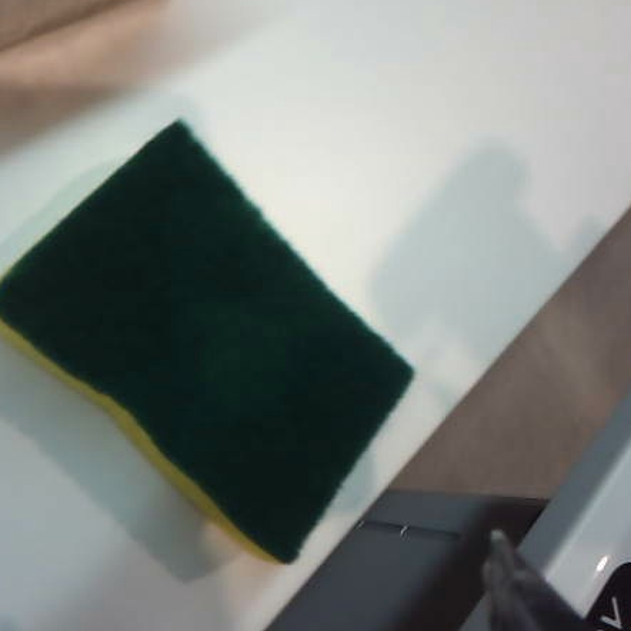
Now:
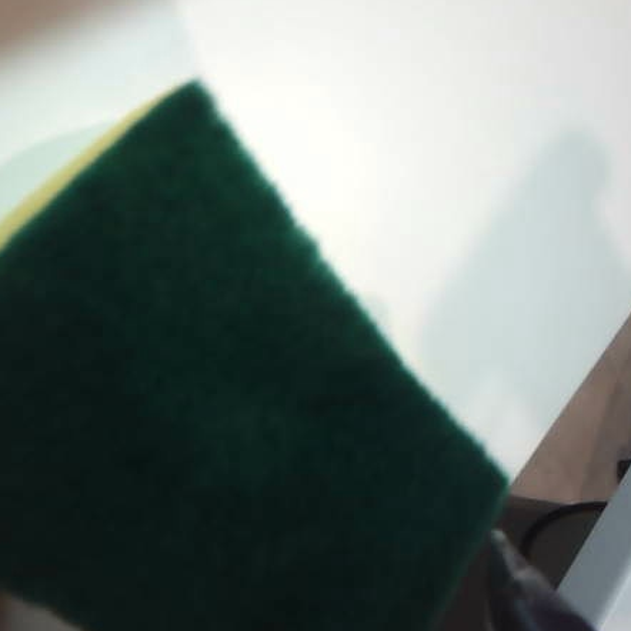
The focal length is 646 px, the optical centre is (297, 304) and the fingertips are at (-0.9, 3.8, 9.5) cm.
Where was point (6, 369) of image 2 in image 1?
[88, 264]
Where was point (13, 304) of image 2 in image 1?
[91, 231]
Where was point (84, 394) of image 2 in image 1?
[127, 282]
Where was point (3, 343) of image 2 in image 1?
[87, 251]
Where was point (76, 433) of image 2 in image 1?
[124, 302]
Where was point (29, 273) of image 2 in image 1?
[93, 217]
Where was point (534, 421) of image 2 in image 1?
[472, 357]
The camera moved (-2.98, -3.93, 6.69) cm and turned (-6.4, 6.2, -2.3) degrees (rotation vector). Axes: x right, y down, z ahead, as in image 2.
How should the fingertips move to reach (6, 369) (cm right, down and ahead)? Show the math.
In image 1: (88, 264)
Lens distortion: small
Corrected for the turn = (88, 264) rotated by (6.4, -6.2, 2.3) degrees = (7, 177)
Shift in y = 177 - 369 = -192 px
Pixels from centre = 177 - 304 = -127 px
Depth = (focal length * move down - pixels from centre * move ahead) / shift = (646 * (-3.93) - (-127) * 6.69) / (-192) = (-2538.78 - (-849.63)) / (-192) = -1689.15 / (-192) = 8.8 cm
Right of the camera = (x - centre x) * depth / focal length = (6 - 297) * 8.8 / 646 = -4.0 cm
Down from the camera = (y - centre y) * depth / focal length = (369 - 304) * 8.8 / 646 = 0.9 cm
From the fingertips = (right, down, depth) - fingertips = (-4.0, 0.9, 8.8) - (-0.9, 3.8, 9.5) = (-3.1, -2.9, -0.7) cm
Would the fingertips close on that exact spot? no
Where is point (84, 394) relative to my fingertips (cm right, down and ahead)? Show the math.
In image 1: (127, 282)
Lens distortion: small
Corrected for the turn = (127, 282) rotated by (6.4, -6.2, 2.3) degrees = (50, 198)
Shift in y = 198 - 394 = -196 px
Pixels from centre = 198 - 304 = -106 px
Depth = (focal length * move down - pixels from centre * move ahead) / shift = (646 * (-3.93) - (-106) * 6.69) / (-196) = (-2538.78 - (-709.14)) / (-196) = -1829.64 / (-196) = 9.3 cm
Right of the camera = (x - centre x) * depth / focal length = (84 - 297) * 9.3 / 646 = -3.1 cm
Down from the camera = (y - centre y) * depth / focal length = (394 - 304) * 9.3 / 646 = 1.3 cm
From the fingertips = (right, down, depth) - fingertips = (-3.1, 1.3, 9.3) - (-0.9, 3.8, 9.5) = (-2.2, -2.5, -0.2) cm
Would the fingertips close on that exact spot? no
